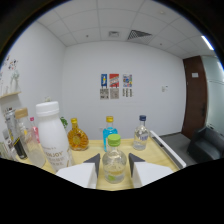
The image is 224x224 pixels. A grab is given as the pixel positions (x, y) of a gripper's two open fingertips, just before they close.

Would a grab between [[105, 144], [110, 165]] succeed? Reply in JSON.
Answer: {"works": true}

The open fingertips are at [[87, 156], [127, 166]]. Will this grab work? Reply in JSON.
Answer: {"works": false, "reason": "slips"}

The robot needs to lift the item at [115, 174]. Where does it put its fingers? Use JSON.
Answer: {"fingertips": [[101, 156], [128, 152]]}

